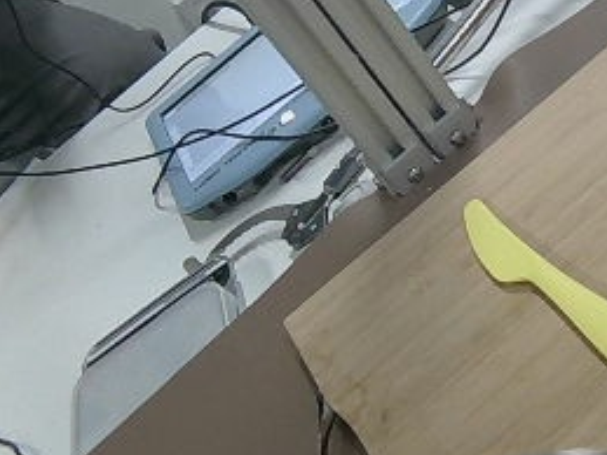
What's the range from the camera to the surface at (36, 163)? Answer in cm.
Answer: 134.2
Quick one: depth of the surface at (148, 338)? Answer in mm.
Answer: 858
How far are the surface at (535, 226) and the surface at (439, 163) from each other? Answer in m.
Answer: 0.115
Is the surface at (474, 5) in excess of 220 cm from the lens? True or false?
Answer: False
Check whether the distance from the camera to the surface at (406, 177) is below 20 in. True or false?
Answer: False
